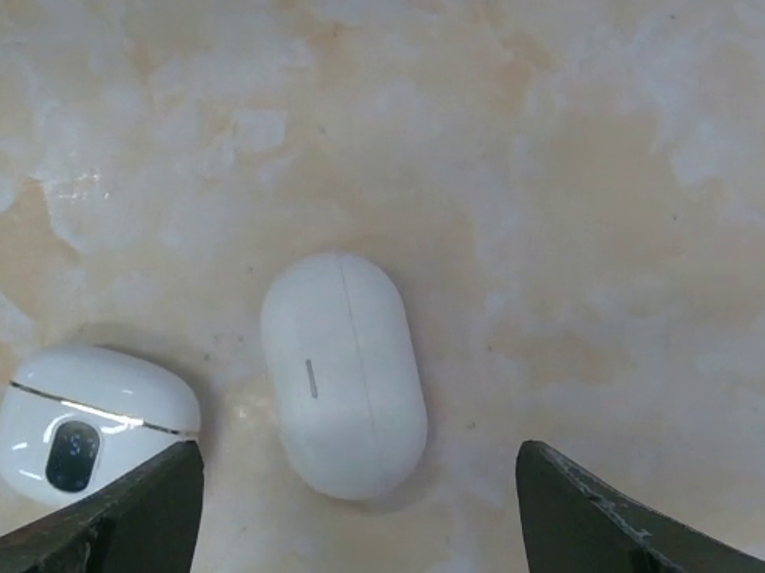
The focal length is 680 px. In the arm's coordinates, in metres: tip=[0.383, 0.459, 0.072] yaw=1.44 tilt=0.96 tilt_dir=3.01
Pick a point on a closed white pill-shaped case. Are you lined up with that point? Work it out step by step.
Closed white pill-shaped case: at (345, 374)
Where the gripper would land if it went straight down: (361, 453)
Offset right in the image ≈ -0.005 m
Offset up in the image ≈ 0.020 m
Image right, in the arm's axes = (cos(yaw), sin(yaw)) = (cos(1.44), sin(1.44)) = (0.130, 0.991)
Image up, in the arm's axes = (-sin(yaw), cos(yaw)) = (-0.991, 0.130)
Move = offset right × image right + offset up × image up = -0.005 × (0.130, 0.991) + 0.020 × (-0.991, 0.130) = (-0.020, -0.002) m
New position = tip + move = (0.383, 0.459) + (-0.020, -0.002) = (0.363, 0.457) m
Distance to move = √((-0.020)² + (-0.002)²) = 0.02010 m
Lined up (within 0.02 m)? 0.02010 ≥ 0.02, so no
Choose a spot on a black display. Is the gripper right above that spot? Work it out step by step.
Black display: at (91, 439)
Where the gripper would land if it went straight down: (361, 453)
Offset right in the image ≈ -0.071 m
Offset up in the image ≈ 0.003 m
Image right, in the arm's axes = (cos(yaw), sin(yaw)) = (cos(1.44), sin(1.44)) = (0.130, 0.991)
Image up, in the arm's axes = (-sin(yaw), cos(yaw)) = (-0.991, 0.130)
Move = offset right × image right + offset up × image up = -0.071 × (0.130, 0.991) + 0.003 × (-0.991, 0.130) = (-0.012, -0.070) m
New position = tip + move = (0.383, 0.459) + (-0.012, -0.070) = (0.371, 0.389) m
Distance to move = √((-0.012)² + (-0.070)²) = 0.071 m
Lined up (within 0.02 m)? 0.071 ≥ 0.02, so no
